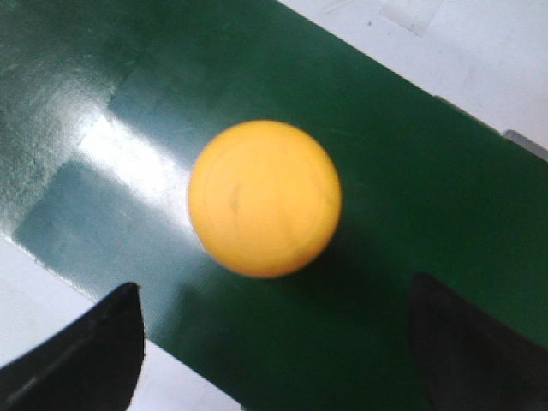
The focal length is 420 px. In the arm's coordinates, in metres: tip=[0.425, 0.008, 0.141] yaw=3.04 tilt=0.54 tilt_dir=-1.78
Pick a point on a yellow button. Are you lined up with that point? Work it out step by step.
Yellow button: pixel (265, 197)
Where the gripper would land: (272, 298)
Error right in the image ≈ -0.004 m
Error up in the image ≈ 0.030 m
Image right, in the arm's axes = (cos(yaw), sin(yaw)) = (cos(3.04), sin(3.04)) = (-0.995, 0.101)
Image up, in the arm's axes = (-sin(yaw), cos(yaw)) = (-0.101, -0.995)
Move = error right × image right + error up × image up = -0.004 × (-0.995, 0.101) + 0.030 × (-0.101, -0.995) = (0.001, -0.030) m
New position = tip + move = (0.425, 0.008) + (0.001, -0.030) = (0.426, -0.022) m
Distance to move = √(0.001² + (-0.030)²) = 0.030 m
Lined up (within 0.02 m)? 0.030 ≥ 0.02, so no
